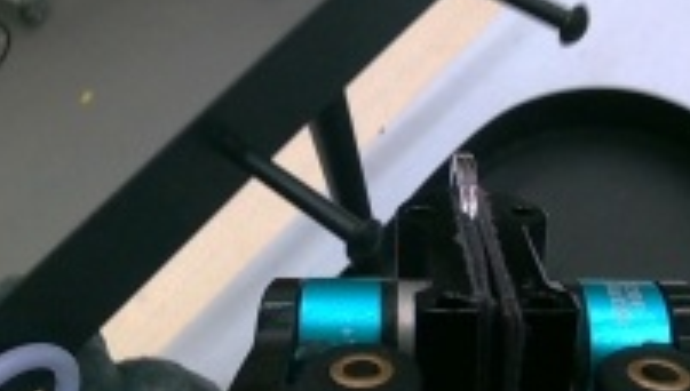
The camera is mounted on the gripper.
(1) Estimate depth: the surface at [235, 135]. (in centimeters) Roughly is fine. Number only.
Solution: 16
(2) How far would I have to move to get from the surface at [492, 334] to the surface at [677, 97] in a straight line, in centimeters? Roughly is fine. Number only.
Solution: 32
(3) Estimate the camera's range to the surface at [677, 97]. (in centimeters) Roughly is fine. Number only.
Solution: 36
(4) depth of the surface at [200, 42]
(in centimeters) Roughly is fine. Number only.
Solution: 135
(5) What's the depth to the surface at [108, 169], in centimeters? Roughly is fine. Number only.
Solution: 125
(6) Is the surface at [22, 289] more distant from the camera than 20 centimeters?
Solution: no
